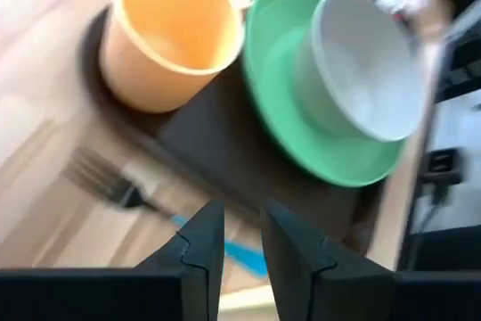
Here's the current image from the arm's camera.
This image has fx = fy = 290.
Question: In order to align with the fork @ column 110, row 182, should the arm translate left or right?
A: left
B: right
Answer: A

Question: Given the gripper's current pointing direction, how far ahead of the fingertips is the fork @ column 110, row 182?
A: 59mm
B: 115mm
Answer: B

